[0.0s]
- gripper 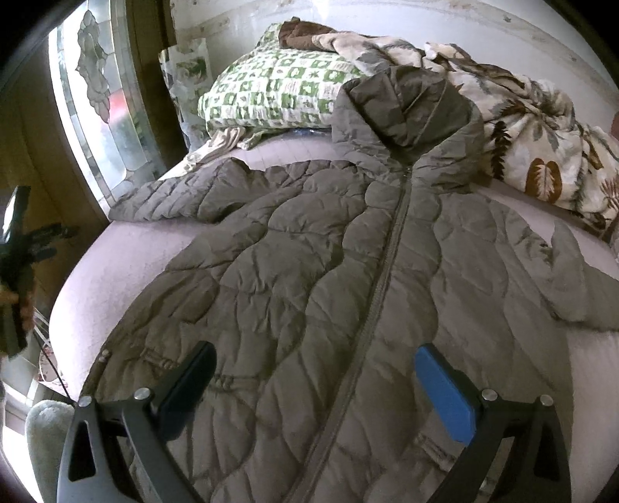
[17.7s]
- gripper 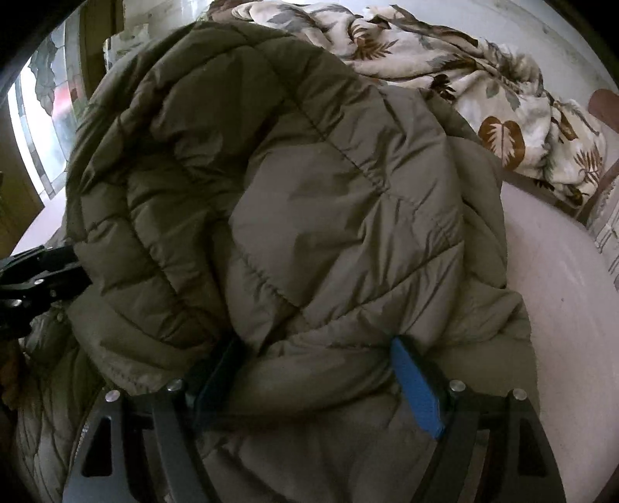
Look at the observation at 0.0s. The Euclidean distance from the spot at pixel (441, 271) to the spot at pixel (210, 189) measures 0.357m.
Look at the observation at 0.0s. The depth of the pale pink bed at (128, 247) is 0.346m.
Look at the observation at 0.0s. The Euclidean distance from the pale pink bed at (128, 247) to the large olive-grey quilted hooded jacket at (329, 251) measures 0.374m.
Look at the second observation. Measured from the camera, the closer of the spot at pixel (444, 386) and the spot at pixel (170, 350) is the spot at pixel (444, 386).
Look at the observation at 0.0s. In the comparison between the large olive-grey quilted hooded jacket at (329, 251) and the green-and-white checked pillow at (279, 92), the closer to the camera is the large olive-grey quilted hooded jacket.
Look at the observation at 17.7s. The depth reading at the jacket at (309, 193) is 0.104m.
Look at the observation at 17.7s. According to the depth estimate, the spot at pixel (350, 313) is 0.100m from the camera.
